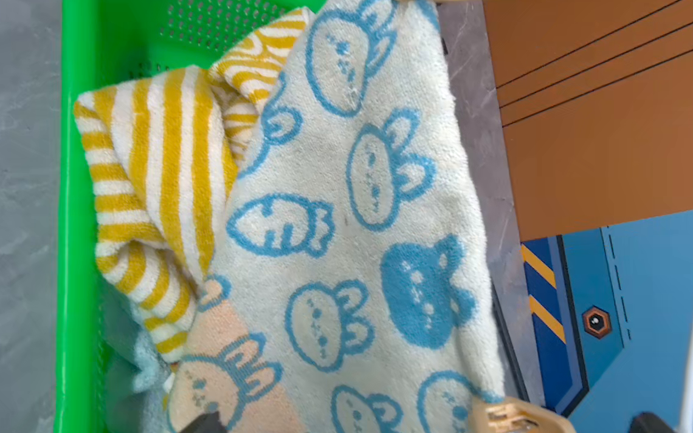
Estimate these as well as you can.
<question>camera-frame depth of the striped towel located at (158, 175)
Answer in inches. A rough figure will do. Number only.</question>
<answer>10</answer>
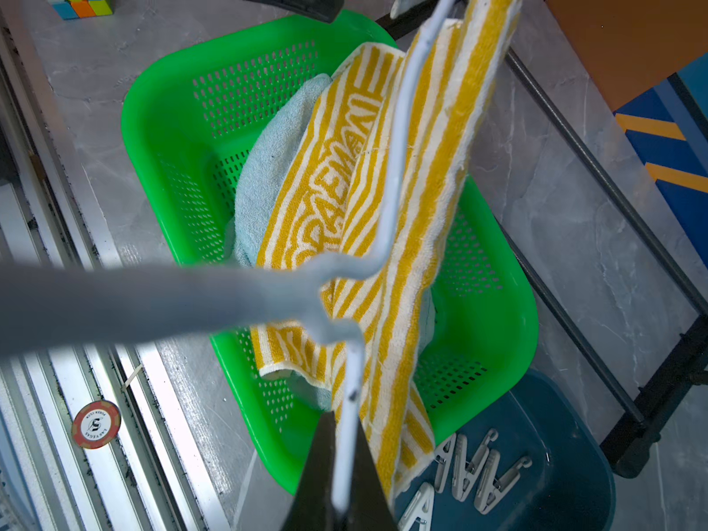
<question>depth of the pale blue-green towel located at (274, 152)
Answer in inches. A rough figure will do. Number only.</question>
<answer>12</answer>
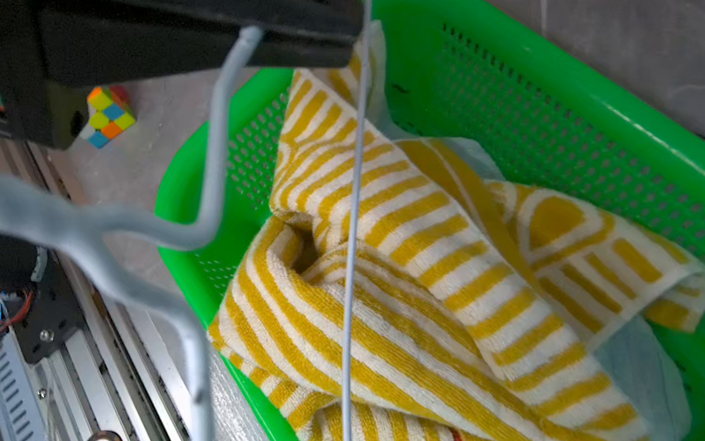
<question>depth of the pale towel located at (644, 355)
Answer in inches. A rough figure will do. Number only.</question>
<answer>11</answer>
